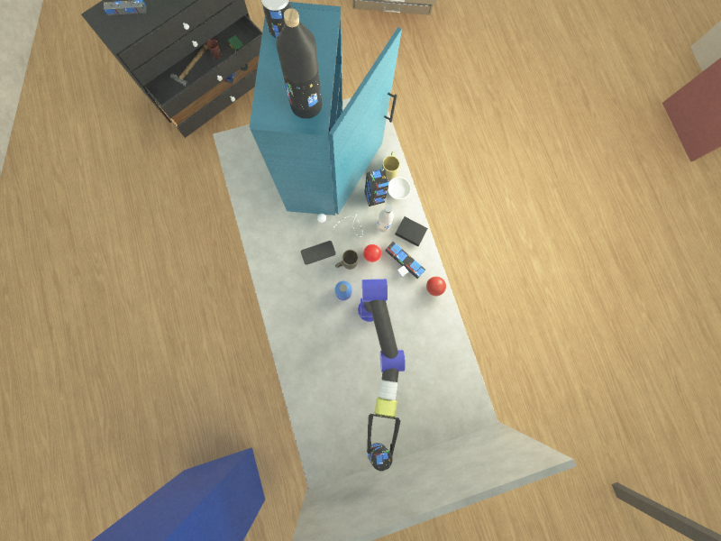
### The bowl near x=399, y=187 to the box near x=405, y=260, how far? Answer in metres. Tell me briefly.
Around 0.34 meters, point to point.

### Estimate depth: the box near x=405, y=260. Answer in metres. Tell me briefly.
Roughly 1.73 meters from the viewpoint.

### Distance between the mug near x=349, y=259 and the point at x=449, y=258 please
Answer in metres. Tell me briefly.
My estimate is 1.00 meters.

### how far away is the mug near x=349, y=259 from the camera in this shot
Answer in metres. Tell me briefly.
About 1.76 meters.

### what's the real distance the point at x=264, y=228 to the point at x=419, y=387
Answer in metres. Tell me briefly.
That's roughly 0.94 meters.

### which is nearer, the bowl near x=399, y=187 or the point at x=502, y=406
Tell me briefly.
The bowl near x=399, y=187.

### At what distance from the camera does the point at x=449, y=258 appear? Answer in metres. Tell me briefly.
Close to 2.55 meters.

### does the point at x=270, y=151 exceed 3 meters in distance from the camera
No.

